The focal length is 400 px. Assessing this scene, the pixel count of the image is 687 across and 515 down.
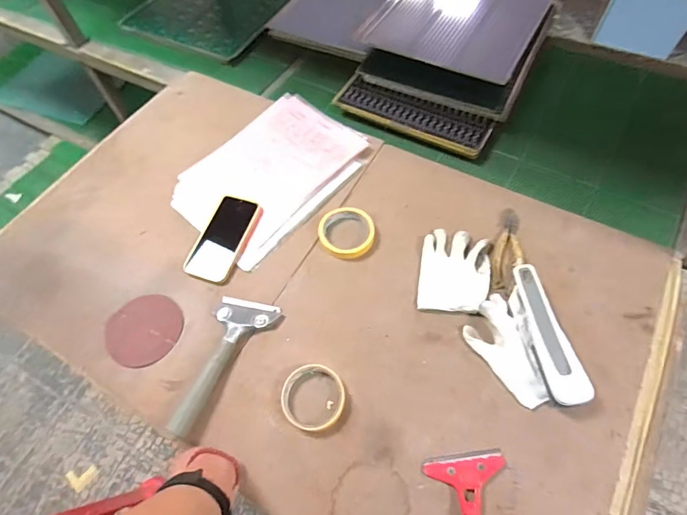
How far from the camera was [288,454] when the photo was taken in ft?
1.739

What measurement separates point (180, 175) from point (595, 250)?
2.446ft

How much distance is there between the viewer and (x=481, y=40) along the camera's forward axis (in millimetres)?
919

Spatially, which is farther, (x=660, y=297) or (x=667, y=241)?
(x=667, y=241)

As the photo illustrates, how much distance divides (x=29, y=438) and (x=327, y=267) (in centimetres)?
134.7

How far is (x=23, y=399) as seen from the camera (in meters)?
1.385

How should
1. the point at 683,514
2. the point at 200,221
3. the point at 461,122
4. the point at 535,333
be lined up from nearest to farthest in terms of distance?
1. the point at 535,333
2. the point at 200,221
3. the point at 461,122
4. the point at 683,514

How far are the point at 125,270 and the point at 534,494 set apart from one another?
27.00 inches

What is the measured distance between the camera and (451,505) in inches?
19.08

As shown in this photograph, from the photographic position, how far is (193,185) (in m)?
0.751

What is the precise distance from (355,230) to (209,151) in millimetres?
363

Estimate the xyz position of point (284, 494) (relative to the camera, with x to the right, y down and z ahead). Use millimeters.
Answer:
(-75, 301, 509)

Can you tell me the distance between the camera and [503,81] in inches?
32.96

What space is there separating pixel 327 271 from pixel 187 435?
31.2 centimetres

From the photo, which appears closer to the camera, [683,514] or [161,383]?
[161,383]

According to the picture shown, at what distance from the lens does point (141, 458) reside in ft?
4.146

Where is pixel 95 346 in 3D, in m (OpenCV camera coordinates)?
(-0.380, 0.136, 0.611)

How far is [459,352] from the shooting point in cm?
57.9

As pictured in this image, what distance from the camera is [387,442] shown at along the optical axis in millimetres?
530

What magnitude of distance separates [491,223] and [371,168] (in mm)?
244

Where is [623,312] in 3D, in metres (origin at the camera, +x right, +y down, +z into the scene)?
(0.418, 0.082, 0.596)

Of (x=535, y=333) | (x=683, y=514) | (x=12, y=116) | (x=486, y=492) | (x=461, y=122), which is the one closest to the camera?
(x=486, y=492)
